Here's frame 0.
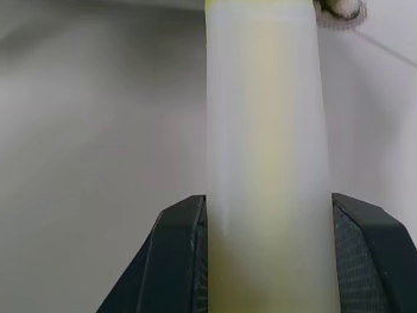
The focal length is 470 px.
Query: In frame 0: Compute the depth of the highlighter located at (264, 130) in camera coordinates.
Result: It's roughly 3.6 inches from the lens.
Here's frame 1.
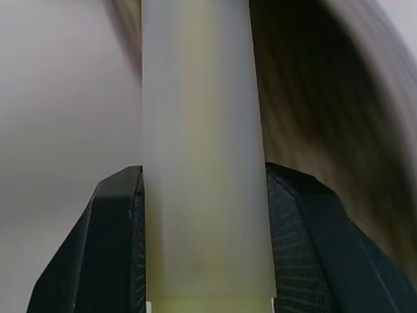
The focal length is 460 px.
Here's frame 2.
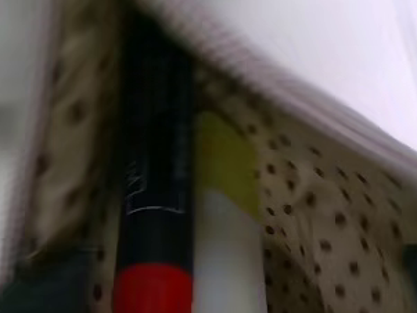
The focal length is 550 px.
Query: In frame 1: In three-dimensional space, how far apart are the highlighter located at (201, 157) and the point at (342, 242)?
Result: Close to 1.2 inches.
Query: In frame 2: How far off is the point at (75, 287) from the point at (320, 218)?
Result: Estimated: 2.9 inches.
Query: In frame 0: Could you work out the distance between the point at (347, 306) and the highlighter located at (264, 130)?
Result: Close to 1.4 inches.
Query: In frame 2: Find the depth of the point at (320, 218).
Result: I'd say 5.7 inches.
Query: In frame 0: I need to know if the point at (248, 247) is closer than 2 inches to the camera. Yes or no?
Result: no
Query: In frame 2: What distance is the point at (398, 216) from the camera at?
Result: 4.2 inches.
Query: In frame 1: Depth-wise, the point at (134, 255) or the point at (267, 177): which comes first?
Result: The point at (134, 255) is in front.
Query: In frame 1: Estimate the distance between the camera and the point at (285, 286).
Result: It's roughly 3.2 inches from the lens.
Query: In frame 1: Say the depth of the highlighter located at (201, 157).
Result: Roughly 3.4 inches.
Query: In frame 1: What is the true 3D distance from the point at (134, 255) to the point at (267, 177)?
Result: Roughly 1.3 inches.
